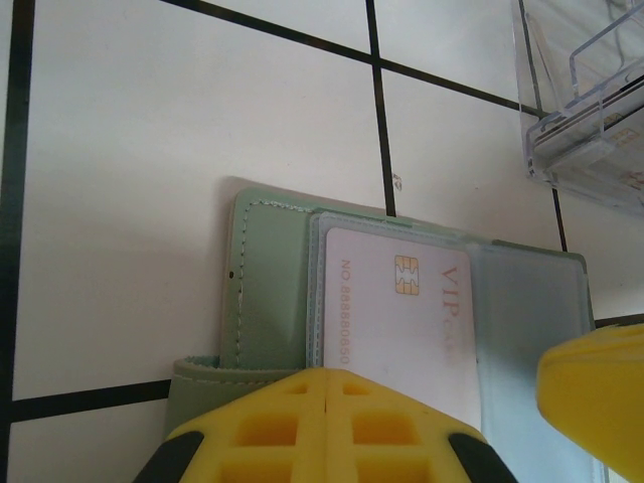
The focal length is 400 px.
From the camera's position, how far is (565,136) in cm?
16.4

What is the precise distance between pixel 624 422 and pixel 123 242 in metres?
0.115

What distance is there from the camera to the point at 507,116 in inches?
6.83

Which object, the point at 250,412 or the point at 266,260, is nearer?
the point at 250,412

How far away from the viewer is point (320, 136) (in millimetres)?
122

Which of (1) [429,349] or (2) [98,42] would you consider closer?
(2) [98,42]

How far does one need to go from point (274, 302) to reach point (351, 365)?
2.8 cm

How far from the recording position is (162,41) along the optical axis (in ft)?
0.334

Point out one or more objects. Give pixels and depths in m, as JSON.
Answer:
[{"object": "card holder", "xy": [267, 292], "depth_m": 0.103}]

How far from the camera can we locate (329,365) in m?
0.105

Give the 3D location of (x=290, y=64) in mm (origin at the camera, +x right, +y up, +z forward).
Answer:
(-9, 54, 121)

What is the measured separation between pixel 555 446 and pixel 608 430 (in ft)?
0.231

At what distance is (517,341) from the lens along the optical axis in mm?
144

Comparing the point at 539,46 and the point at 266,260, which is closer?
the point at 266,260

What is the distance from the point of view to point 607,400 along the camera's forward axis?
8.6 centimetres

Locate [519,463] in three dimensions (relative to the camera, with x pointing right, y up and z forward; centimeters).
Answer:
(6.7, -7.3, 13.2)

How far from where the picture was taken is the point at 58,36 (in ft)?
0.295

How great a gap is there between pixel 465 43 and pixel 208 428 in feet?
0.568
